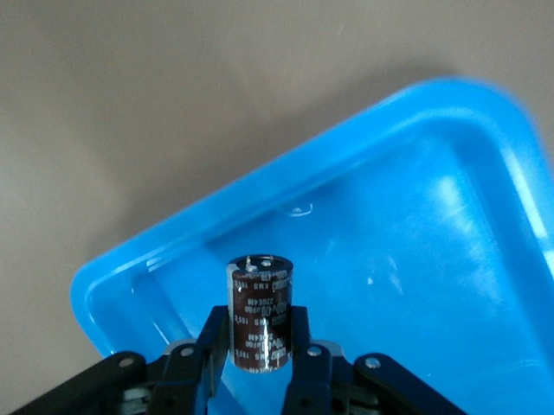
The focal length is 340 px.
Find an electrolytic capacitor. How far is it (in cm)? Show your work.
Pixel: (259, 311)
Edge pixels: (260, 255), (260, 372)
Size in the image = 372 - 255 = 117 px
Real size: about 5.1 cm
Depth = focal length * real size / size in the image = 340 * 5.1 / 117 = 14.8 cm
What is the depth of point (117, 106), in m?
0.193
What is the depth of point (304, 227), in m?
0.186
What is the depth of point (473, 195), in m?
0.161
